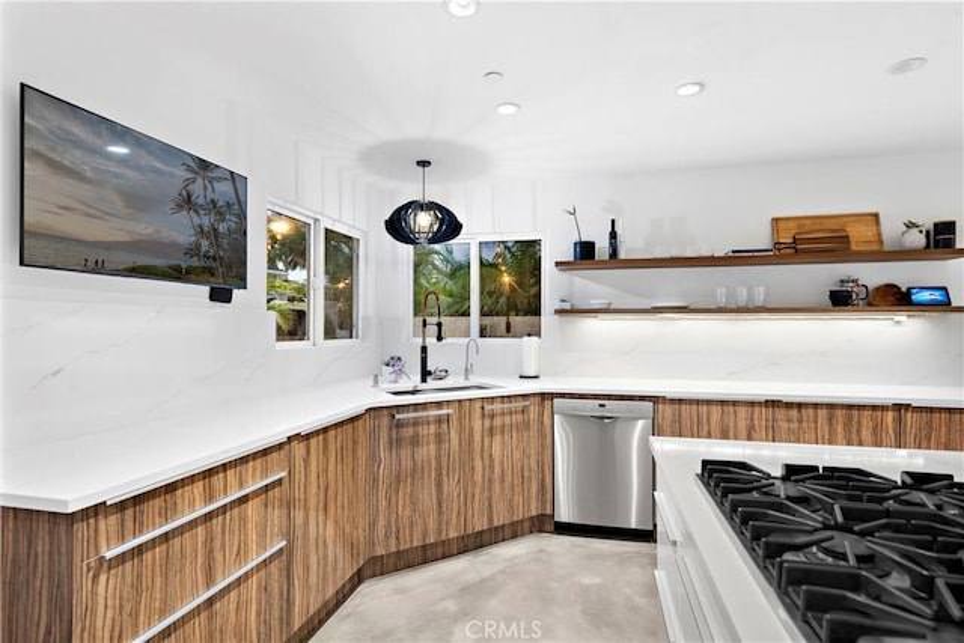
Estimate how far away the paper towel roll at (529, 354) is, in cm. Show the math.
Edge pixels: (531, 335), (529, 378)
True span ≈ 31.6 cm
Span in pixels = √((531 - 529)² + (378 - 335)²) = 43 px
Focal length ≈ 510 px
Depth = focal length × true span / span in pixels = 510 × 31.6 / 43 = 374.8 cm
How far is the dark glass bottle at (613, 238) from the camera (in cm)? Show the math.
Edge pixels: (613, 218), (612, 259)
True span ≈ 30.8 cm
Span in pixels = √((613 - 612)² + (259 - 218)²) = 41 px
Depth = focal length × true span / span in pixels = 510 × 30.8 / 41 = 383.1 cm
